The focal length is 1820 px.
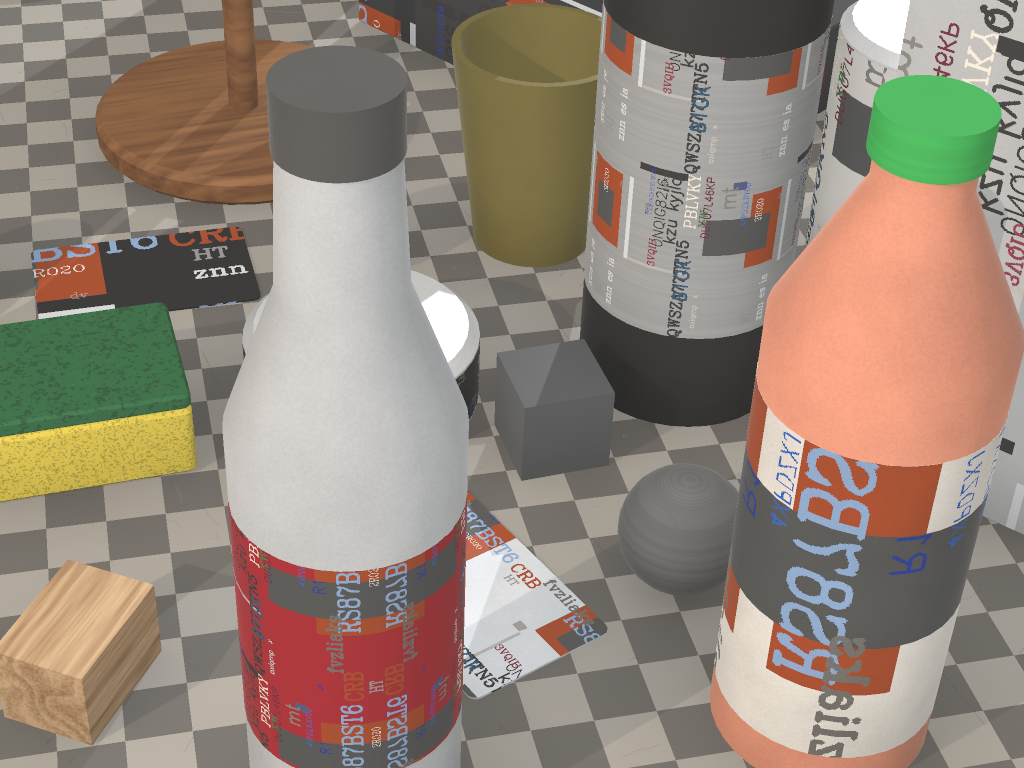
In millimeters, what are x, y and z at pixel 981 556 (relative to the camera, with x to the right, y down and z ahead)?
(159, 58, 618)

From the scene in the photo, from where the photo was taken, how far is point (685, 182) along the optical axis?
0.606 metres

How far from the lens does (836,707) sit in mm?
513

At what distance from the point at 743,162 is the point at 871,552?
0.172m

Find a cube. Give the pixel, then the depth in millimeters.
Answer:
(553,409), 626 millimeters

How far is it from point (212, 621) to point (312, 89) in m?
0.246

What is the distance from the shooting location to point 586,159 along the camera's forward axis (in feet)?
2.354

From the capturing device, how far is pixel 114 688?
1.788 feet

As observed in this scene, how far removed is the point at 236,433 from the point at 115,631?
0.133m

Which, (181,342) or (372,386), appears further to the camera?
(181,342)

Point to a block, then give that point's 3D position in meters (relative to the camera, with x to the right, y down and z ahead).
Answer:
(78, 651), at (-0.126, 0.078, 0.531)

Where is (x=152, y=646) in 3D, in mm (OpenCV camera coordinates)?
(-111, 81, 564)

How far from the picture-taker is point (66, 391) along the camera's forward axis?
0.617m

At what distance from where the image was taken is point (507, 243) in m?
0.742

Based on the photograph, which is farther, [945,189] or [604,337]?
[604,337]

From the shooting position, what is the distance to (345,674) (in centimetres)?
45.8

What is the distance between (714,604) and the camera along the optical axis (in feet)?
1.954

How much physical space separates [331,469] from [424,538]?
3.4 centimetres

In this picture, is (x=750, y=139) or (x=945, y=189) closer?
(x=945, y=189)
